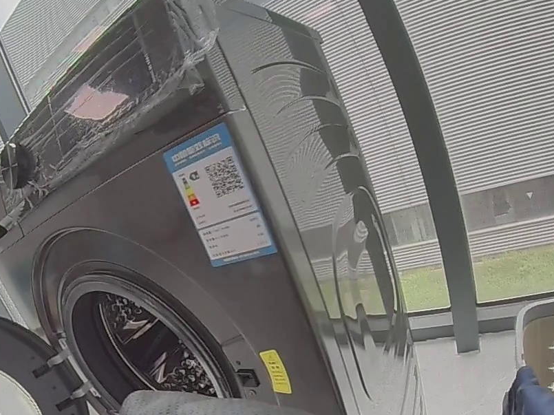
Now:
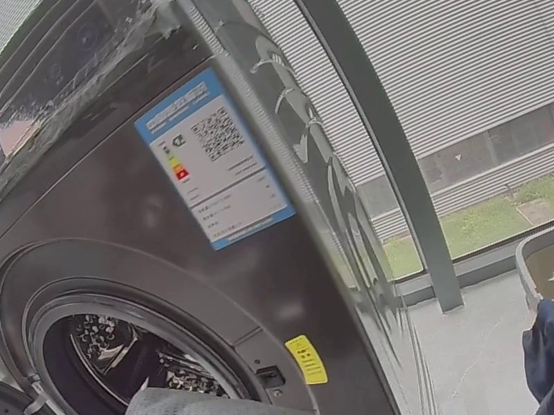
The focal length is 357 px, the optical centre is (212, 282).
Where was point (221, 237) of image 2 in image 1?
[219, 258]
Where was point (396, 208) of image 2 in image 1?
[433, 239]
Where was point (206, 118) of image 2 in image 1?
[217, 162]
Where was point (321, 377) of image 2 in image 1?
[286, 388]
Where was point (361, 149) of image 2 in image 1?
[407, 174]
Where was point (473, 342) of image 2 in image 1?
[477, 389]
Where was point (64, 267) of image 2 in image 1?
[98, 251]
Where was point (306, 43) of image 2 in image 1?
[371, 65]
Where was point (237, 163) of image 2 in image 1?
[236, 202]
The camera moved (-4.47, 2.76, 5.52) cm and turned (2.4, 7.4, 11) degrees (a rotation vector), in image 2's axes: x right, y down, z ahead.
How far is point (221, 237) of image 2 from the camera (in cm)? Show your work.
In image 1: (219, 258)
Lens distortion: small
With the camera's turn undone = (219, 258) rotated by (-2.4, -7.4, -11) degrees = (170, 276)
Disparity in x = 170 − 221 = -51 px
Pixels from centre = 170 − 212 = -42 px
Depth = (focal length × move right − pixels from centre × move ahead) / disparity = (357 × (-4.47) − (-42) × 5.52) / (-51) = (-1595.79 − (-231.84)) / (-51) = -1363.95 / (-51) = 26.7 cm
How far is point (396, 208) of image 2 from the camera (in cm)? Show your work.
In image 1: (433, 239)
Lens distortion: too large to triangulate
Depth by eye ≈ 92.2 cm
